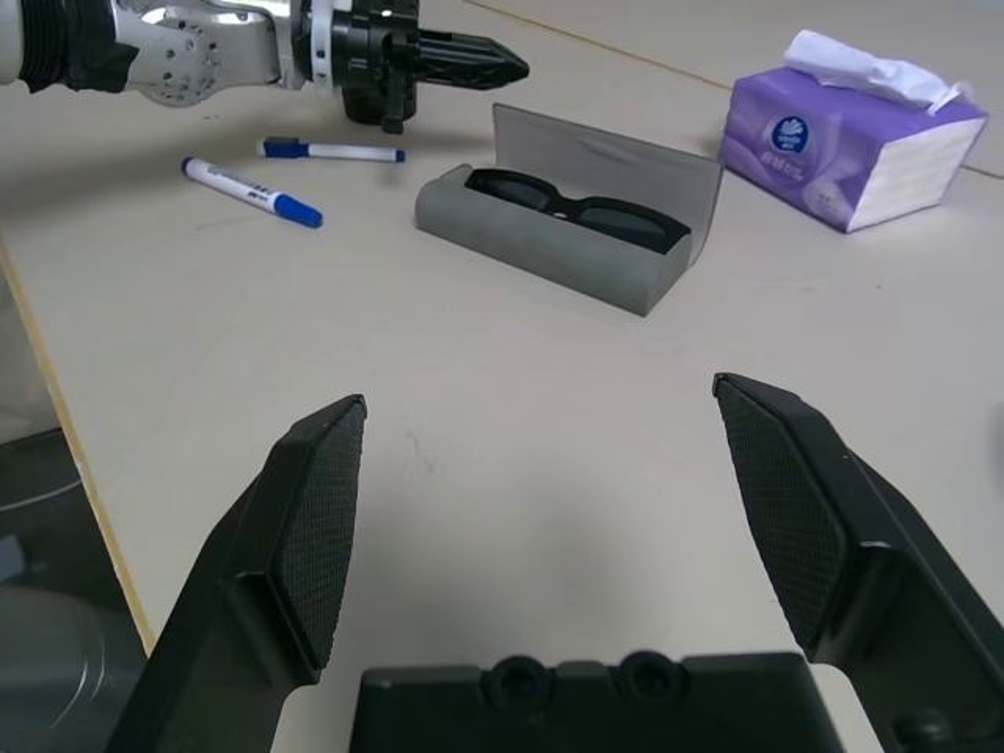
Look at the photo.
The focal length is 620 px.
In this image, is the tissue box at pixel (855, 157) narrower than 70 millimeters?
No.
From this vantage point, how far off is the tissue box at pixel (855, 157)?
361 millimeters.
